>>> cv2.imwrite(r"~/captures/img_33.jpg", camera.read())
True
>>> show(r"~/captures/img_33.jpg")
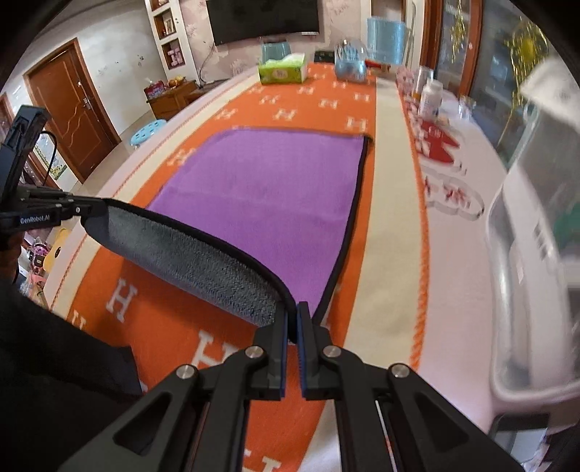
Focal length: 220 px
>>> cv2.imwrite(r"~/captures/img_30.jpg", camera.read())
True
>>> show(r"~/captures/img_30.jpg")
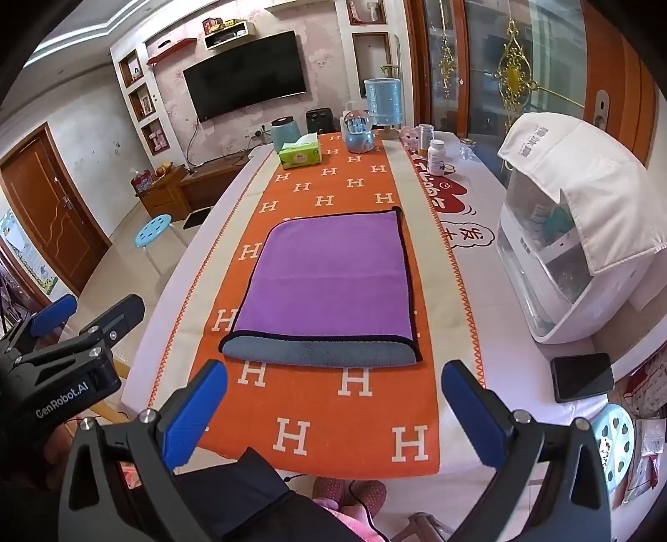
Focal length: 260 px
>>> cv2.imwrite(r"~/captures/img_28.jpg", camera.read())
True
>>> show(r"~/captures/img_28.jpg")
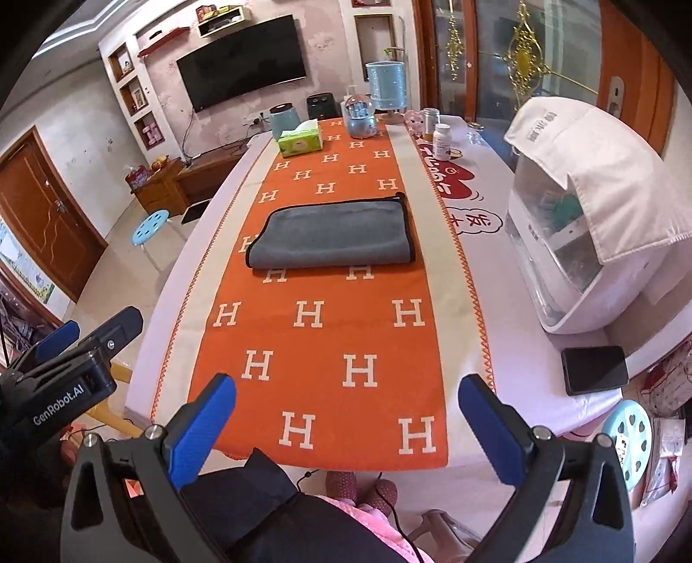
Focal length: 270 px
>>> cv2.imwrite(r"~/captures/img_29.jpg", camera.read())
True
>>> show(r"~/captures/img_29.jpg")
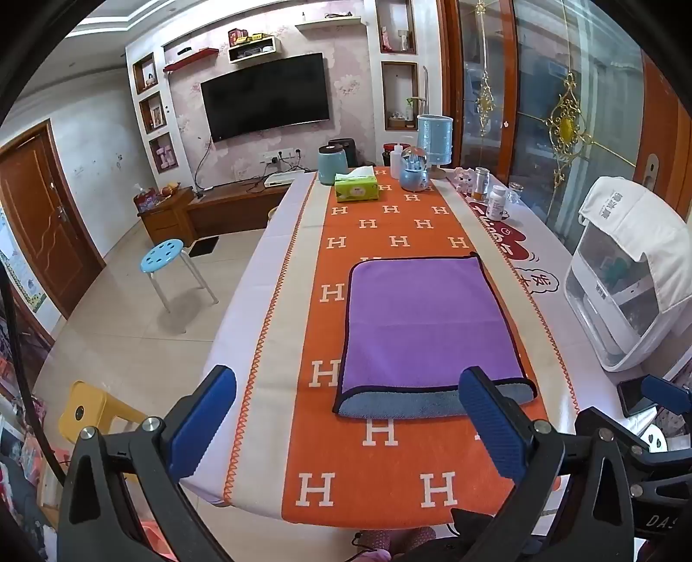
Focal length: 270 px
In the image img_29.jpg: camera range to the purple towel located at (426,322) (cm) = 44
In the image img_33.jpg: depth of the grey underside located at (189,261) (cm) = 14
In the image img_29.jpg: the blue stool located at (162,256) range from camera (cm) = 127
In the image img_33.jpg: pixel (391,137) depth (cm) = 34
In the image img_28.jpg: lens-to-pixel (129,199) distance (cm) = 264
